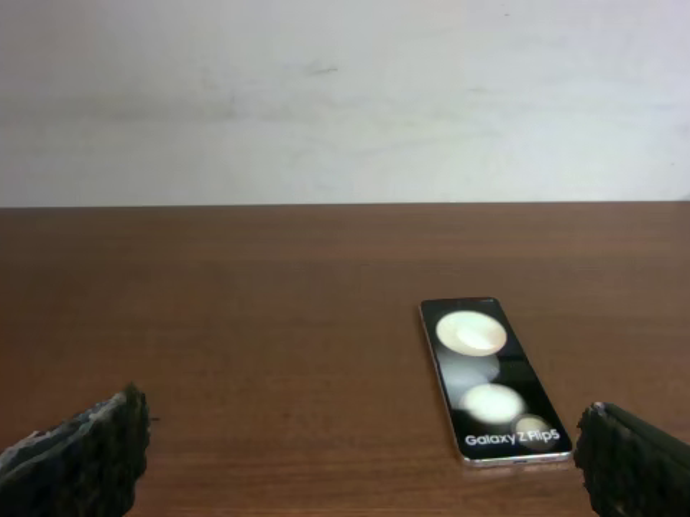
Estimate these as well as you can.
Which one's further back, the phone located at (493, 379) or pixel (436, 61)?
Farther: pixel (436, 61)
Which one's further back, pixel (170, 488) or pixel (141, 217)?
Farther: pixel (141, 217)
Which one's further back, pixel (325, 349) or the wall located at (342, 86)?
Farther: the wall located at (342, 86)
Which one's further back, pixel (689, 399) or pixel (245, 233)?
Farther: pixel (245, 233)
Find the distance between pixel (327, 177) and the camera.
62.2cm or so.
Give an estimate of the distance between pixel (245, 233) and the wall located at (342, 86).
approx 21.3cm
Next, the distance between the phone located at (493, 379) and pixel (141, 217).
They're about 49.4cm apart.
